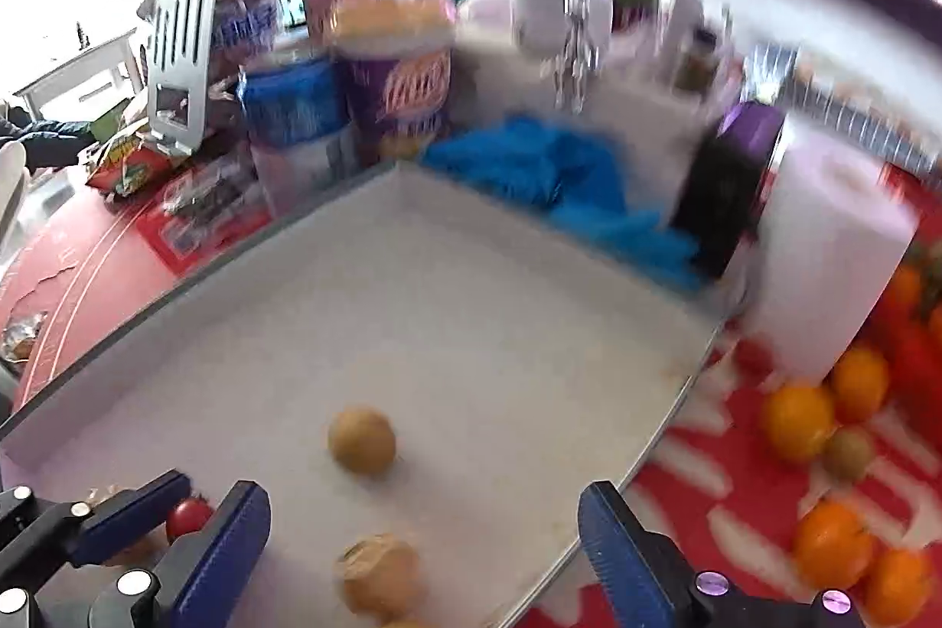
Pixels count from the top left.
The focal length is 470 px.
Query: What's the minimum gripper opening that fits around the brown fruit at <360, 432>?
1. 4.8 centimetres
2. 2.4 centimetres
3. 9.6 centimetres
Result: 2
